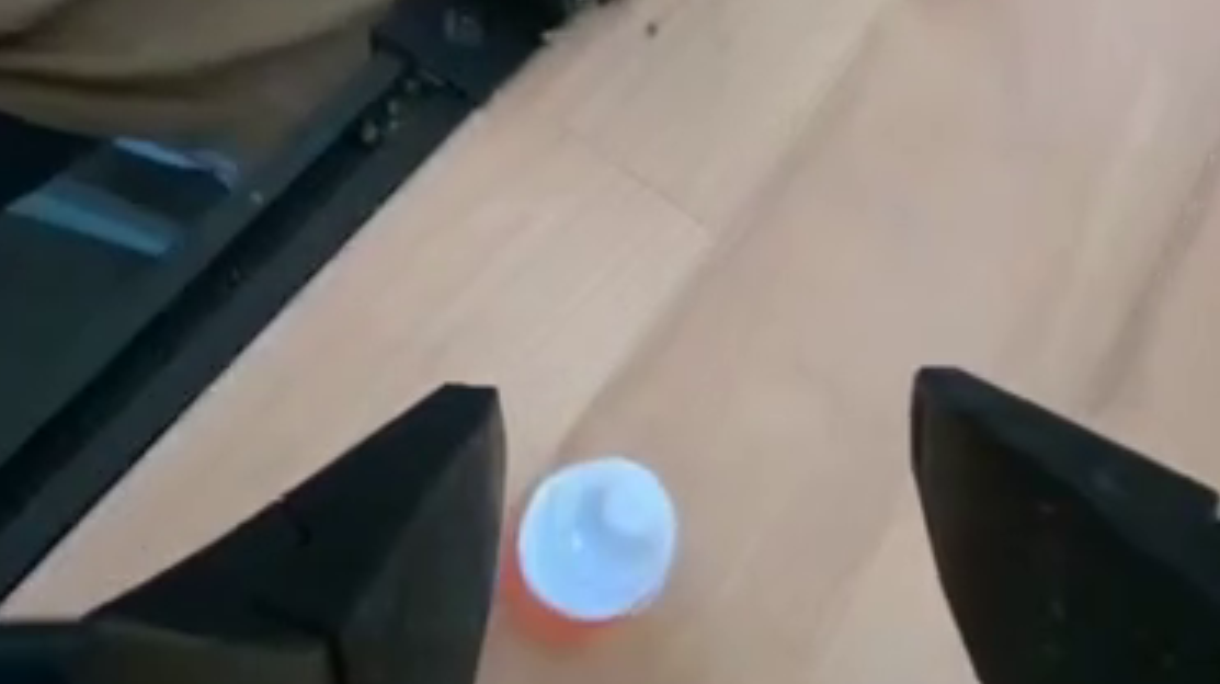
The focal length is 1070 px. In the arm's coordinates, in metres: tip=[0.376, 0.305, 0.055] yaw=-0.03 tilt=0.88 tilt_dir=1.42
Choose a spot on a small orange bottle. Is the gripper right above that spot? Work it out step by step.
Small orange bottle: at (590, 544)
Going straight down, the gripper lands at: (632, 527)
Offset right in the picture ~ -0.011 m
Offset up in the picture ~ -0.011 m
Picture right, in the arm's axes = (cos(yaw), sin(yaw)) = (cos(-0.03), sin(-0.03)) = (1.000, -0.030)
Picture up, in the arm's axes = (-sin(yaw), cos(yaw)) = (0.030, 1.000)
Move = offset right * picture right + offset up * picture up = -0.011 * (1.000, -0.030) + (-0.011) * (0.030, 1.000) = (-0.011, -0.011) m
New position = tip + move = (0.376, 0.305) + (-0.011, -0.011) = (0.365, 0.294) m
Distance to move = sqrt((-0.011)**2 + (-0.011)**2) = 0.016 m
Lined up (within 0.02 m)? 0.016 < 0.02, so yes
